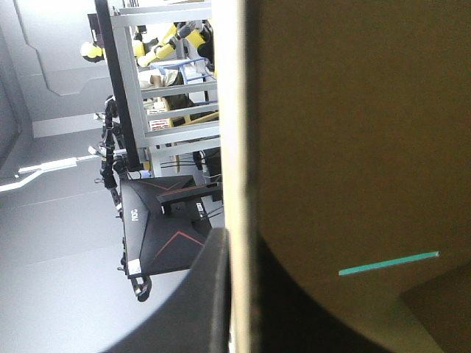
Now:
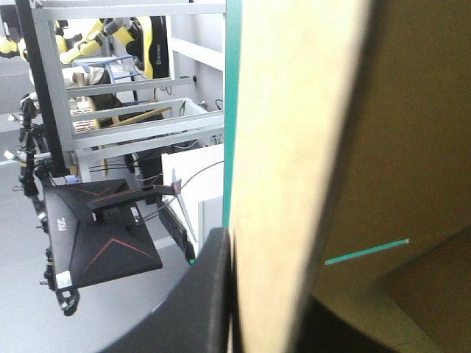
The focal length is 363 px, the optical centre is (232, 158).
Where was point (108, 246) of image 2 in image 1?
[174, 238]
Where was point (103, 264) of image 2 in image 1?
[169, 255]
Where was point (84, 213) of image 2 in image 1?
[154, 206]
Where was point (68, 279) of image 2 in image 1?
[137, 266]
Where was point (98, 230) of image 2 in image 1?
[166, 222]
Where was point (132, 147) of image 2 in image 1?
[200, 145]
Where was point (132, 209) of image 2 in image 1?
[197, 204]
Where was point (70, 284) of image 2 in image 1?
[139, 271]
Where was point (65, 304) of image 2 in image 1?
[138, 290]
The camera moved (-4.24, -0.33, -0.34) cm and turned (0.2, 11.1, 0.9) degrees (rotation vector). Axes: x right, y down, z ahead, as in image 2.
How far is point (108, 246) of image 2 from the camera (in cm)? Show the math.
In image 1: (174, 238)
Lens distortion: small
Without the rotation = (174, 238) rotated by (-0.2, -11.1, -0.9) degrees = (100, 245)
Shift in x = 100 − 108 = -8 px, too small to triangulate
Estimated depth ≈ 171.5 cm
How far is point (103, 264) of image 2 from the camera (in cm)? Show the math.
In image 1: (169, 255)
Lens distortion: small
Without the rotation = (169, 255) rotated by (-0.2, -11.1, -0.9) degrees = (95, 263)
Shift in x = 95 − 103 = -8 px, too small to triangulate
Estimated depth ≈ 160.7 cm
